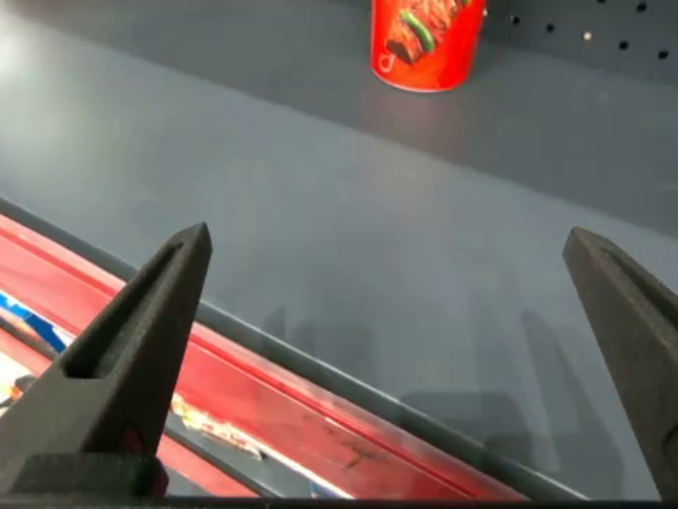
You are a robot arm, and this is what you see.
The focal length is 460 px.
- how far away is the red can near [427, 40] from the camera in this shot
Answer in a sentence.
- It's about 32.3 cm away.
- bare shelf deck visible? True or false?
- True
